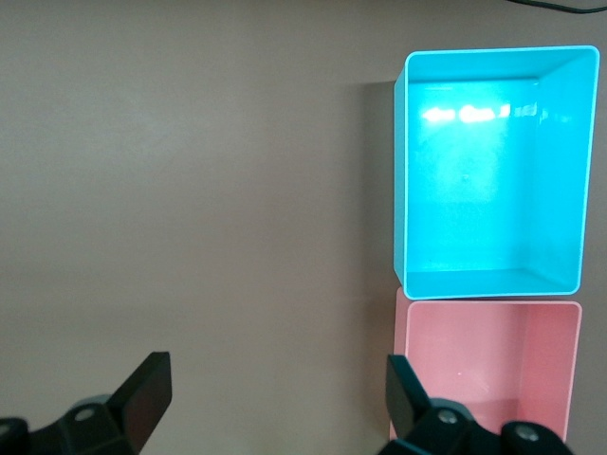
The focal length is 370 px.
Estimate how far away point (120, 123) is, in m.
0.560
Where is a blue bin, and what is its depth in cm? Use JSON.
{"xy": [494, 123], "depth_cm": 55.6}
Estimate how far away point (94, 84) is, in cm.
55.2
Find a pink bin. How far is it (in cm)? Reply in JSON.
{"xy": [498, 357], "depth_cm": 61.1}
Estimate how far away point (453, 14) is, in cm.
53.4
